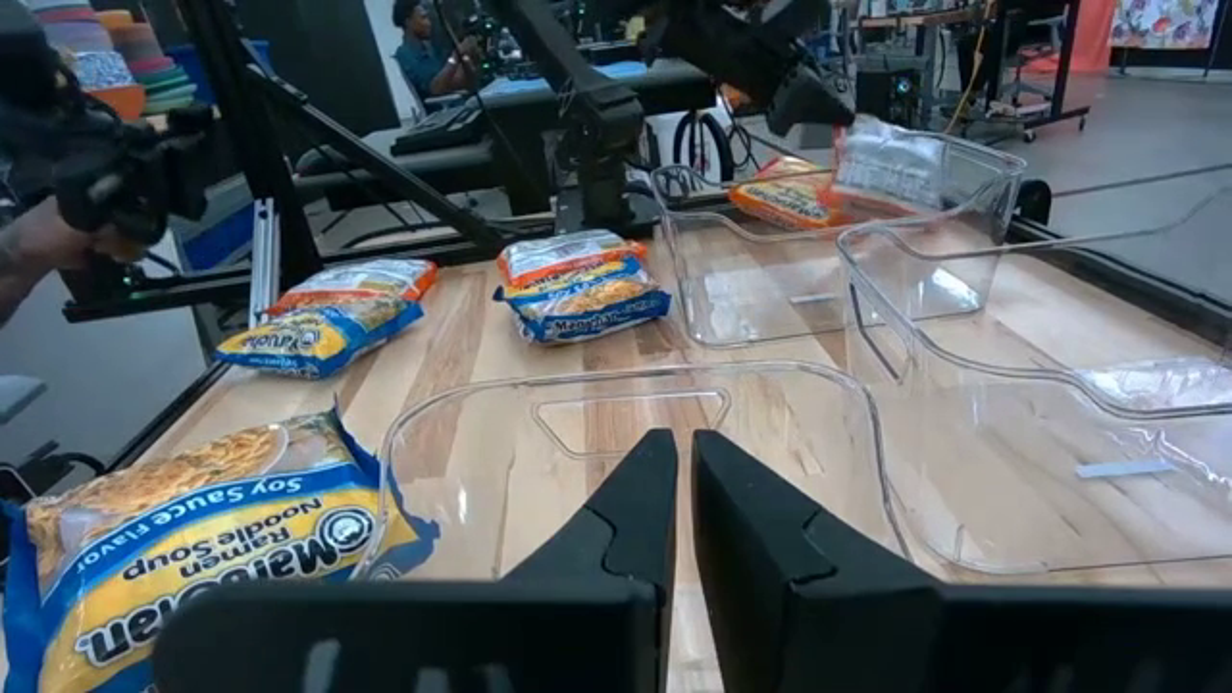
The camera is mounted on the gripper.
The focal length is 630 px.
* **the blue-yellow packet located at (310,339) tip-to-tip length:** 177 millimetres
